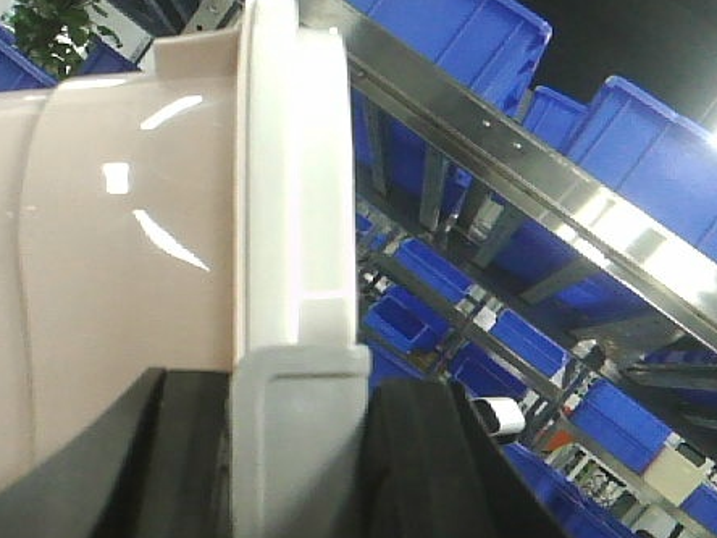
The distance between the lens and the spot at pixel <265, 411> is 3.9 in.
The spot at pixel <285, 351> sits 4.0 in from the camera.
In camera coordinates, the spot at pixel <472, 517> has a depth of 3.5 in.
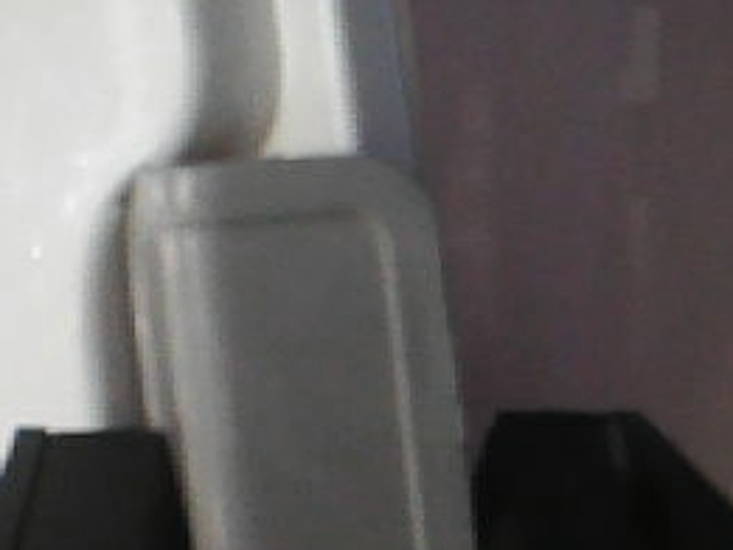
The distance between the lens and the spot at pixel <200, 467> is 4.0 in.
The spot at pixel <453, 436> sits 4.0 in from the camera.
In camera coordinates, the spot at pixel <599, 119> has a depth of 6.2 in.
